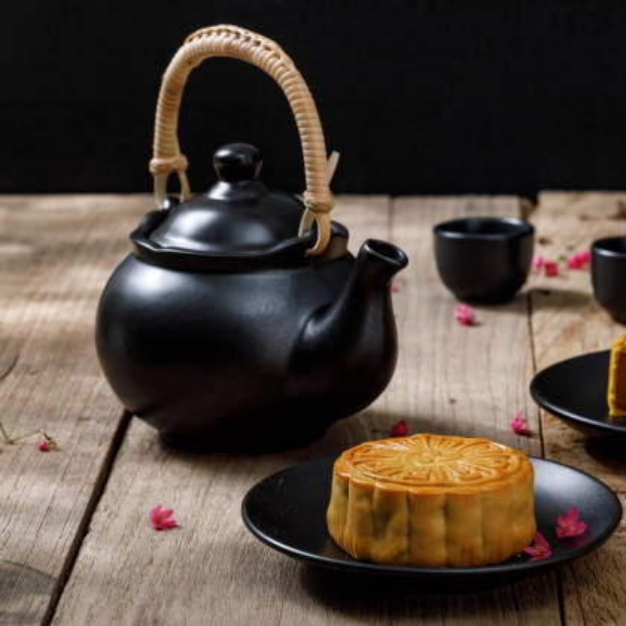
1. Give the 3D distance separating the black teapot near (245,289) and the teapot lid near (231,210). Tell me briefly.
Around 36 mm, point to point.
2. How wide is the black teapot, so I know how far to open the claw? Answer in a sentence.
That'd be about 133 mm.
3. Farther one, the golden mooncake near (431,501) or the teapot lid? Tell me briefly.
The teapot lid, I'd say.
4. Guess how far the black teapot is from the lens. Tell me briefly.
Roughly 806 mm from the viewpoint.
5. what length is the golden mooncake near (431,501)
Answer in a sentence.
I'd say 75 mm.
